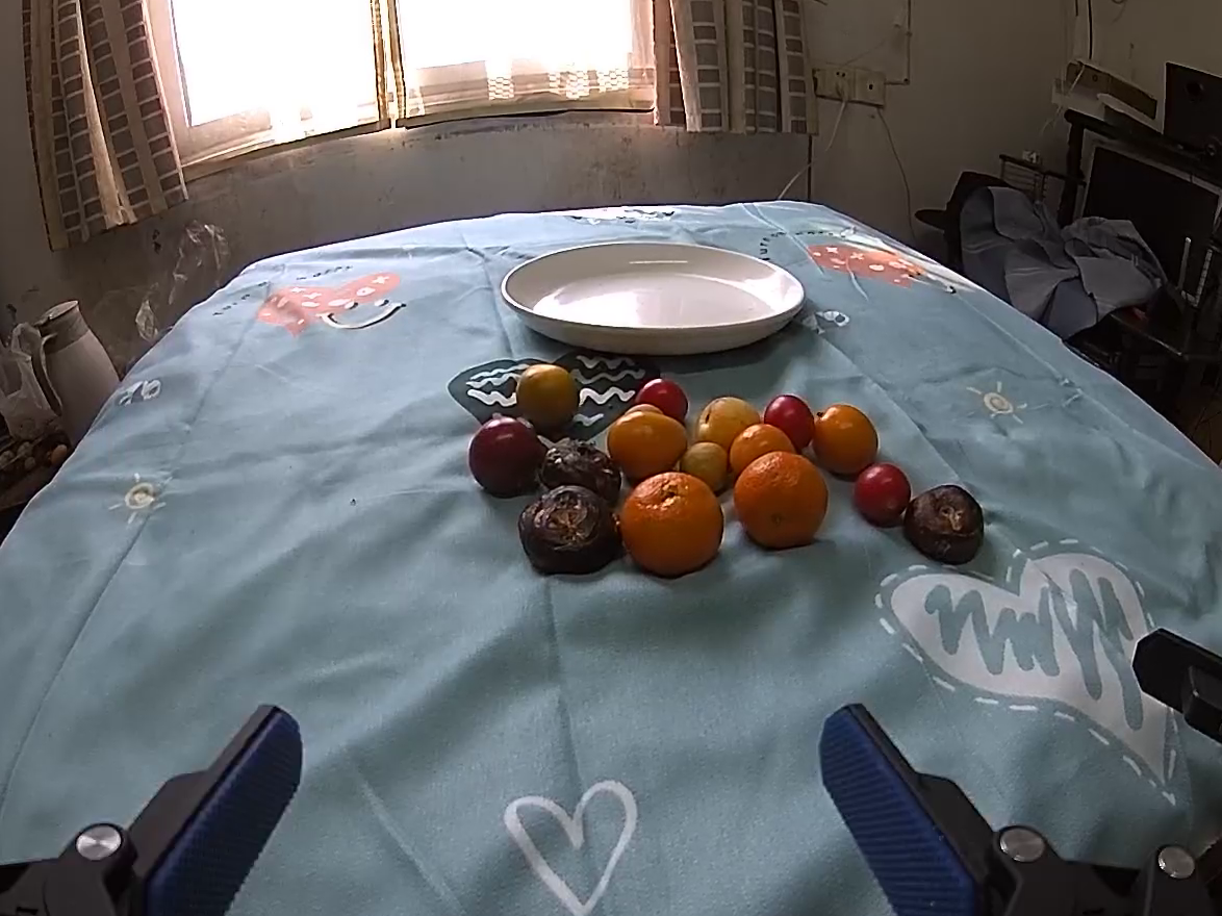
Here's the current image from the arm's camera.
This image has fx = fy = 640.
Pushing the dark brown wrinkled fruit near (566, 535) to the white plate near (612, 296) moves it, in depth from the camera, farther
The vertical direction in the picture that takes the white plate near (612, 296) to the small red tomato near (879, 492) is down.
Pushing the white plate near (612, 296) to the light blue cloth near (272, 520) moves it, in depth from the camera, closer
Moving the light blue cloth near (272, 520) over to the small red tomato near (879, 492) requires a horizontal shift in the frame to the right.
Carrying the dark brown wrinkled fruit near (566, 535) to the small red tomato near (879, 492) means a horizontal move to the right in the frame.
